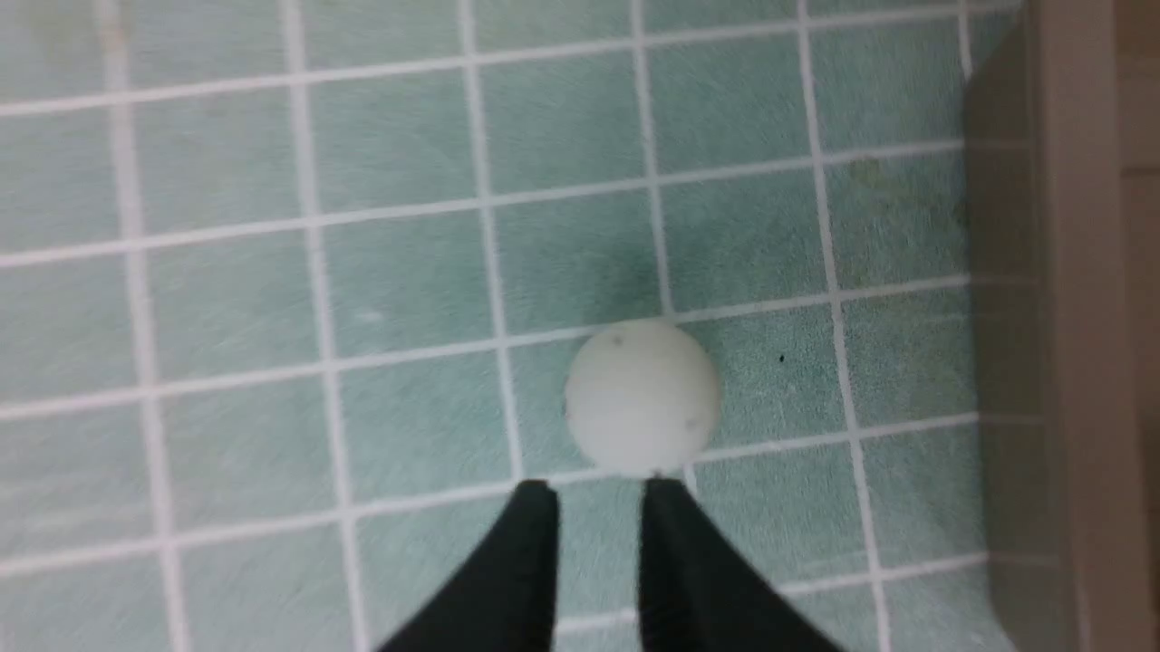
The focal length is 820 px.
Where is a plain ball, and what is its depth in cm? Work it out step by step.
Pixel: (642, 390)
Edge pixels: (565, 398), (720, 398)
Span in the image = 720 − 565 = 155 px
True span ≈ 3.8 cm
Distance = focal length × true span / span in the image = 820 × 3.8 / 155 = 20.1 cm
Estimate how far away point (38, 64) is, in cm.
22.9
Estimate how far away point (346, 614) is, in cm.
22.4
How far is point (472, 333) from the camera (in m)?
0.23
